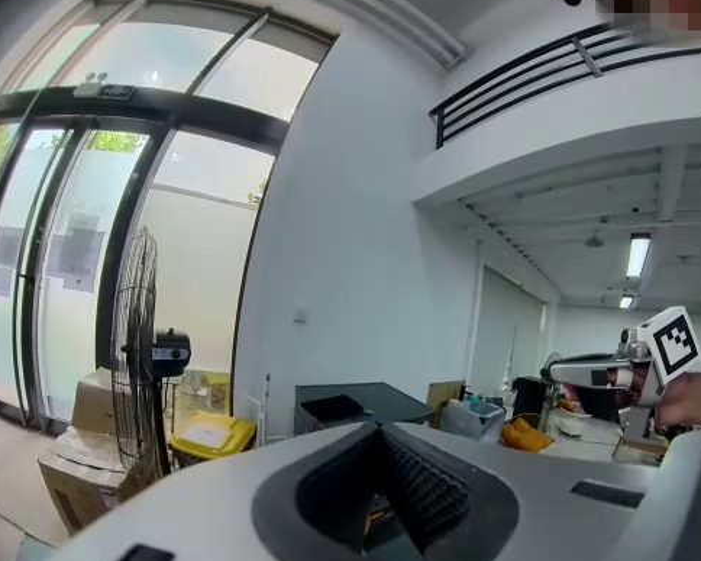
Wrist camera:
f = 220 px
The image puts point (584, 302) at a depth of 3.29 m.
Measured from the camera, point (490, 345) is 2.60 m away.
The range from the camera to point (304, 167) is 1.47 m.
The distance between the lens and point (297, 335) is 1.35 m.
Point (235, 165) lies at roughly 1.56 m from the camera.
Point (462, 296) lies at roughly 2.17 m from the camera.
The camera is separated from point (522, 296) by 3.25 m.
